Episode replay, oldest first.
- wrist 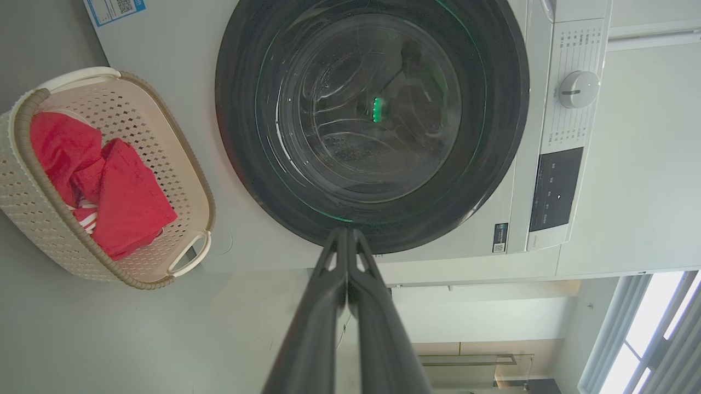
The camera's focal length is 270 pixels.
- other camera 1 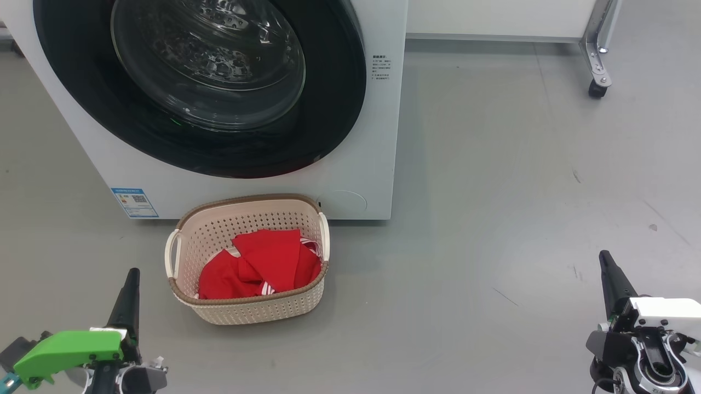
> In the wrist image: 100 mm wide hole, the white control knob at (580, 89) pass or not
yes
